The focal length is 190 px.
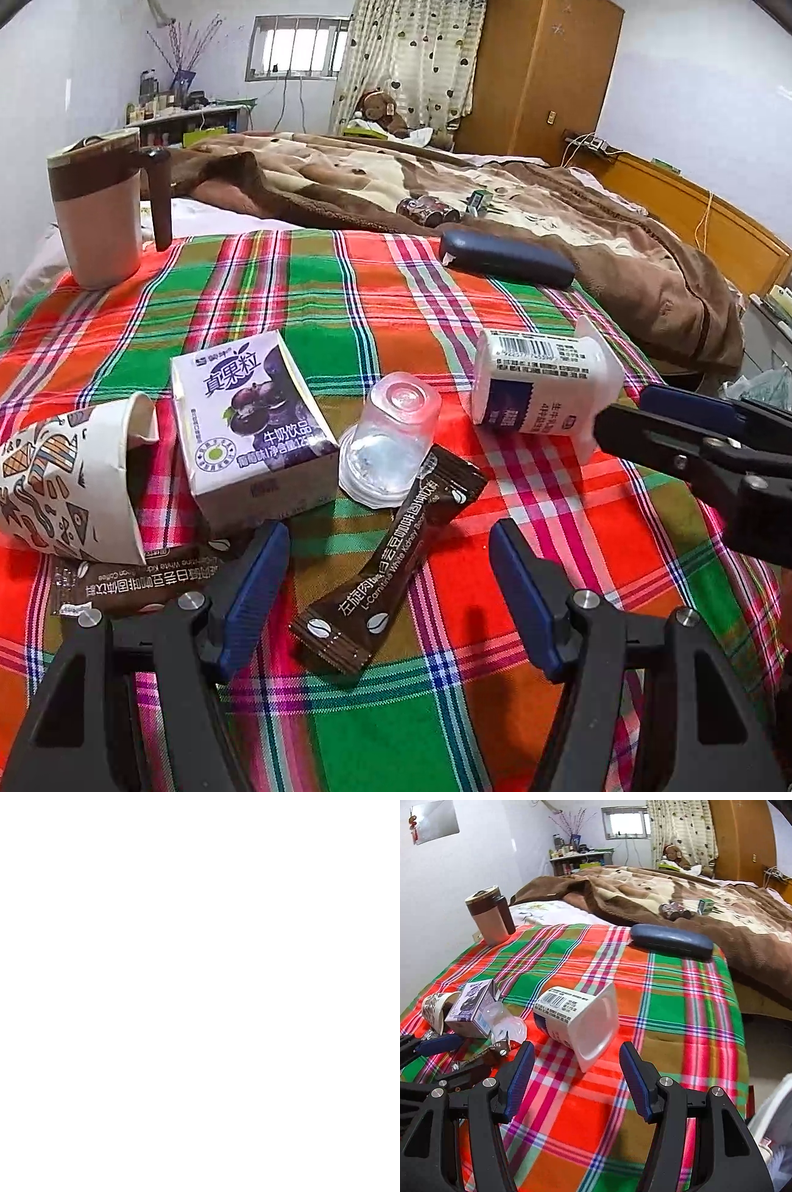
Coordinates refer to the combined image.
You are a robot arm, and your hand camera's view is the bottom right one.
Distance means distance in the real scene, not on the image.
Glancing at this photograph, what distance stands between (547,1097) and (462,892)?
1.480 meters

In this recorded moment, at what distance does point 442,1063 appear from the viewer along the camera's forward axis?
0.531ft

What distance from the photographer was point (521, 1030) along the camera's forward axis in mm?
191

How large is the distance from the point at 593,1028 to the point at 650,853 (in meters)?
2.682

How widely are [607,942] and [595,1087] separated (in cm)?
24.4

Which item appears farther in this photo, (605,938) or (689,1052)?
(605,938)

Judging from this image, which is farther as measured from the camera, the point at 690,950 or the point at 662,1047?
the point at 690,950

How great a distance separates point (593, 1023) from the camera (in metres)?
0.145

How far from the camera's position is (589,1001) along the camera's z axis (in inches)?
5.39

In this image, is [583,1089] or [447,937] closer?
[583,1089]

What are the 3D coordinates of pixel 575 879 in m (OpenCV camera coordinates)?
(-0.084, -0.558, 0.765)

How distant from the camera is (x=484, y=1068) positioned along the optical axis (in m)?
0.128

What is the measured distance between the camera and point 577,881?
733mm

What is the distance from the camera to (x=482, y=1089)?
0.062 m

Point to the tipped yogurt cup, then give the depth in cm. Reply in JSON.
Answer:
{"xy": [577, 1023], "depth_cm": 12.9}

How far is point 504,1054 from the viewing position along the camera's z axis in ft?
0.510

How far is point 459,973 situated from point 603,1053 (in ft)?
1.123

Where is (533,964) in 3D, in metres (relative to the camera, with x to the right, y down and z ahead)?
(-0.104, -0.054, 0.297)
